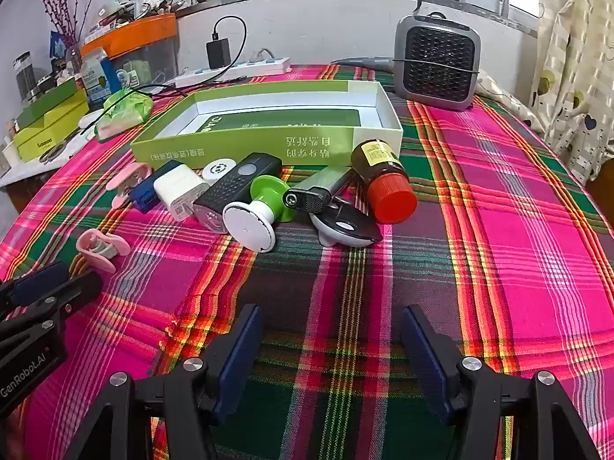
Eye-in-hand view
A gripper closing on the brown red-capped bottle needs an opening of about 3 centimetres.
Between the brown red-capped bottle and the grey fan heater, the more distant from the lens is the grey fan heater.
